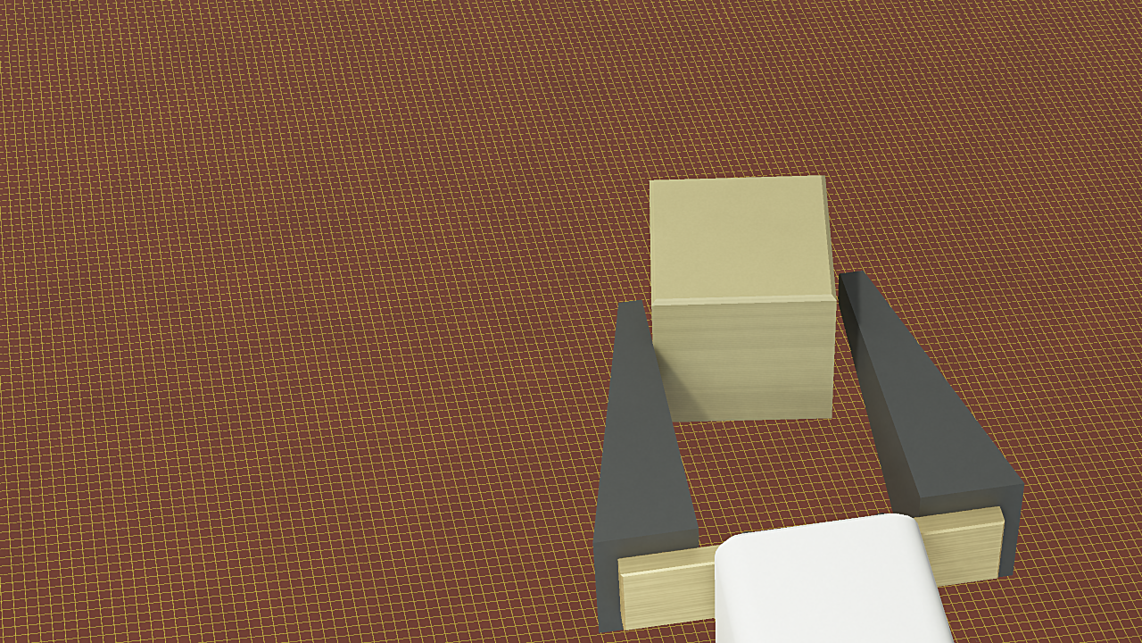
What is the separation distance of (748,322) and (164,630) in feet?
4.05

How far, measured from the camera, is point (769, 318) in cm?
66.6

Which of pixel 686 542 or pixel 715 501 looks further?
pixel 715 501

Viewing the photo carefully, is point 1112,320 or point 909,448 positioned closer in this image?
point 909,448

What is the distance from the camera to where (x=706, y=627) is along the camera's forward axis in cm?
186.9

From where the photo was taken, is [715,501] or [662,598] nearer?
[662,598]

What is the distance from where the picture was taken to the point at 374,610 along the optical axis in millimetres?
1858

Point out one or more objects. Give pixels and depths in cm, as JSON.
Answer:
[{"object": "cube", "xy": [743, 297], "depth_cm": 66.1}]

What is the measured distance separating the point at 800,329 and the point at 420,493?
1.31m

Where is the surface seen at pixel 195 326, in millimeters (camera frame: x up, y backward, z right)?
(-4, -2087, -320)

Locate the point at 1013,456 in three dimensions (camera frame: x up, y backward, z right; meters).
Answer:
(-0.113, -2.039, 0.369)

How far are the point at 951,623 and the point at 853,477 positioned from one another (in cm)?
16.9

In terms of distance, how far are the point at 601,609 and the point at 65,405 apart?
1434mm

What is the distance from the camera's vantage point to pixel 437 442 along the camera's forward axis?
200.1 cm

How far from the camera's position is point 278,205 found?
222.0cm

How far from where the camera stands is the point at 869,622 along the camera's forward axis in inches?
23.00

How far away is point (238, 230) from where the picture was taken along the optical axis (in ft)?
7.18

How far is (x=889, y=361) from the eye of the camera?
2.166 feet
